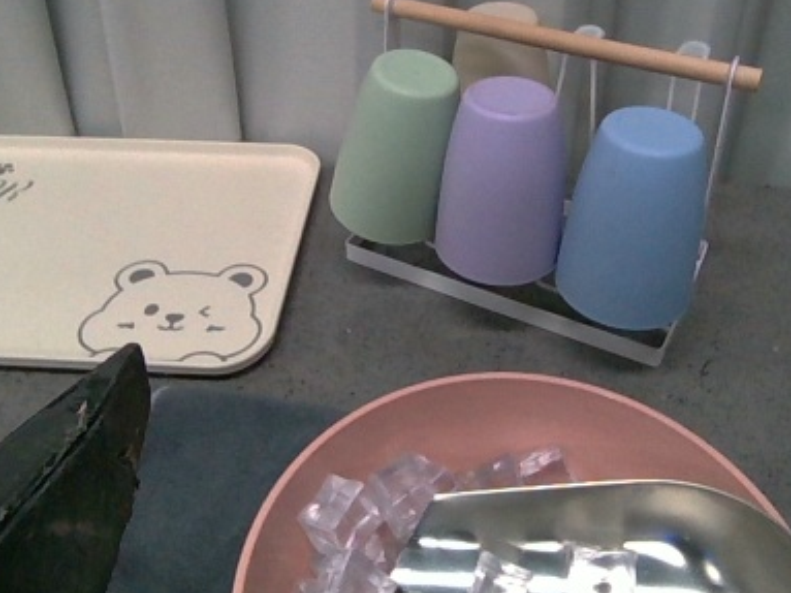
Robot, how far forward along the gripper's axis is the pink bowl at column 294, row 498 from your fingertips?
5.3 inches.
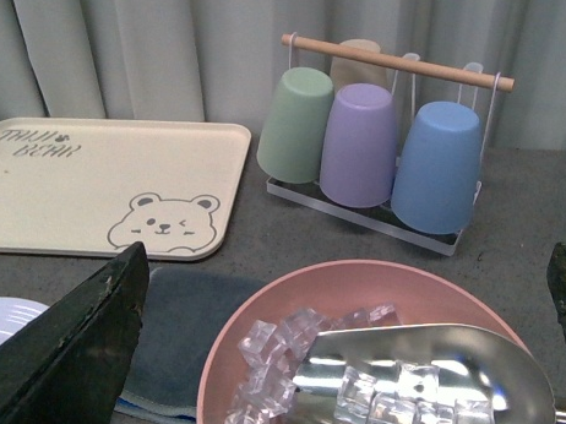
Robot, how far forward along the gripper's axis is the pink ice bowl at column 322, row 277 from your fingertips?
7.2 inches.
